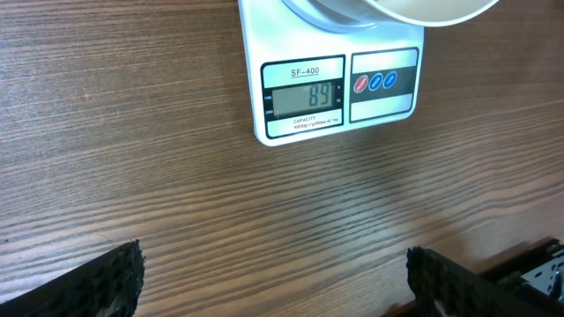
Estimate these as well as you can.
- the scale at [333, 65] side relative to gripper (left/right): right
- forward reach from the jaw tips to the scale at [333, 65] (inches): 6
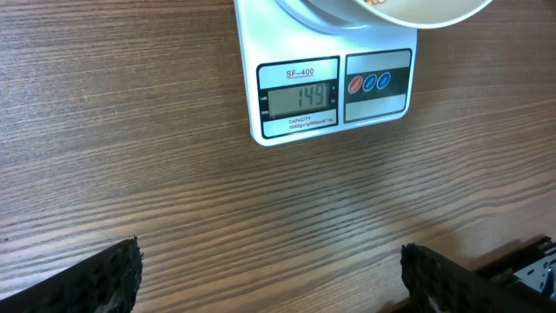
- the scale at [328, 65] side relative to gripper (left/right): right
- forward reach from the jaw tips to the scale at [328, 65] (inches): 6
